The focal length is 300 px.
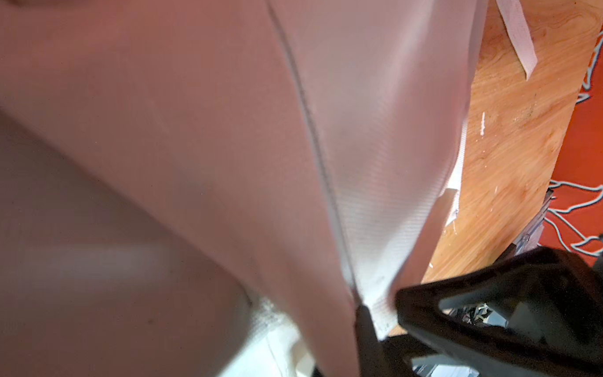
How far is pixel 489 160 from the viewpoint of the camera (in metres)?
0.323

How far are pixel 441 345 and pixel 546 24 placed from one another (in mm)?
359

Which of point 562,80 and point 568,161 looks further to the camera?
point 568,161

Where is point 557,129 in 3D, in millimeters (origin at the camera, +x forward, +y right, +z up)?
(449, 451, 96)

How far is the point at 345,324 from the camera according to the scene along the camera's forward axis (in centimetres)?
8.6

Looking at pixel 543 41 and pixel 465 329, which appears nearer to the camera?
pixel 465 329

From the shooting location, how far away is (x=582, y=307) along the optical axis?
0.105 m

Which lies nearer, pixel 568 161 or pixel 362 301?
pixel 362 301

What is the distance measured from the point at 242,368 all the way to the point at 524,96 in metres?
0.384

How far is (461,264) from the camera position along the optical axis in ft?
1.313

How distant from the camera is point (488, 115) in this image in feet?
0.917

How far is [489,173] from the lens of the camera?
1.109 feet

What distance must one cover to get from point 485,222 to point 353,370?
0.410m

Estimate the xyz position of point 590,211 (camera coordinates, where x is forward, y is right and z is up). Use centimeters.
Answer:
(58.2, 65.3, -5.2)

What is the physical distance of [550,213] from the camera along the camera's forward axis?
25.90 inches

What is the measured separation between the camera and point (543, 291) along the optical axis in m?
0.118

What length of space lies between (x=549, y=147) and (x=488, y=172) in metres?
0.246

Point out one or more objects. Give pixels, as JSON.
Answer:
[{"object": "white fabric", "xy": [307, 154]}]
